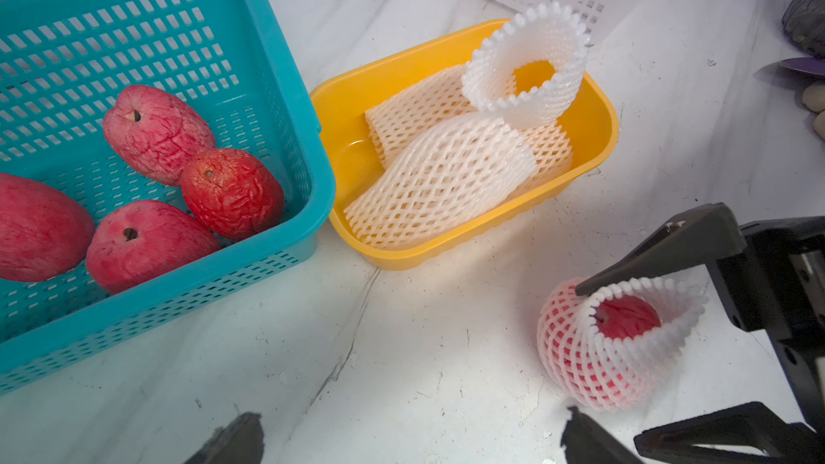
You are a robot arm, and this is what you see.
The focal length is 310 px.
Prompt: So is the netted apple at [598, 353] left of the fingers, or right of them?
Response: Right

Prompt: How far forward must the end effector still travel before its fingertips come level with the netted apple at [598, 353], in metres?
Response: 0.078 metres

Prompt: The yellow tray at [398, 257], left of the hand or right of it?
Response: Left

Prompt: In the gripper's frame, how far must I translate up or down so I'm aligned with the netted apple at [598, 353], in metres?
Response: 0.044 metres down

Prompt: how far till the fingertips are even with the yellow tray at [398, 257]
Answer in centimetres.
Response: 12.1 centimetres

